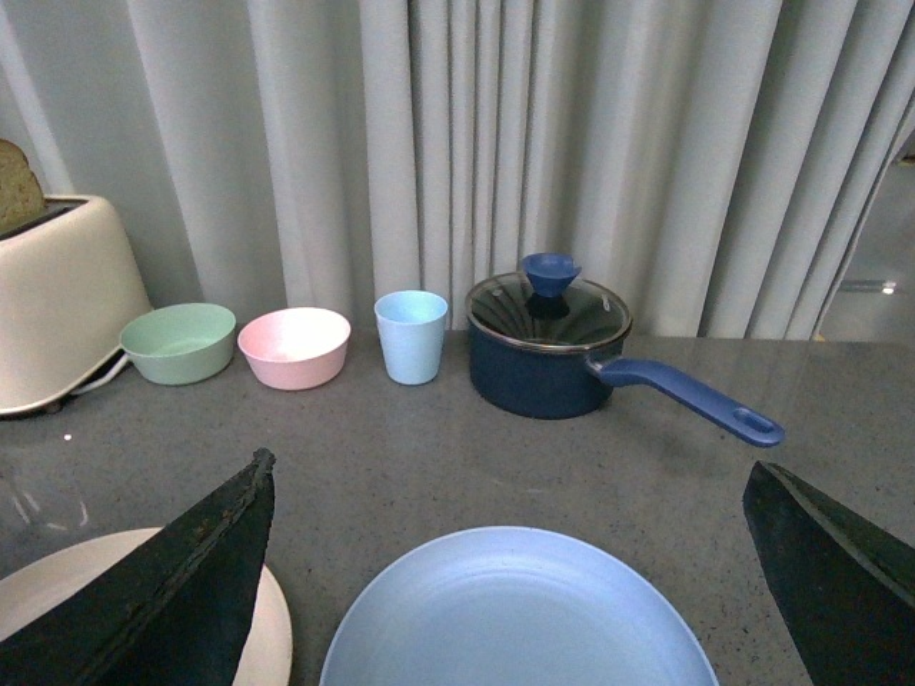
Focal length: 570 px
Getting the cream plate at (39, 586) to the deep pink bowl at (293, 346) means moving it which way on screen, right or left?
right
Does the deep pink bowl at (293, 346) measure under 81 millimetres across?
no
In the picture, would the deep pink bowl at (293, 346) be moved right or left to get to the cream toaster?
left
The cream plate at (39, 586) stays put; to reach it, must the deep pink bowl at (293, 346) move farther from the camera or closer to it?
closer
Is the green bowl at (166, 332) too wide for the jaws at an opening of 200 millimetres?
no
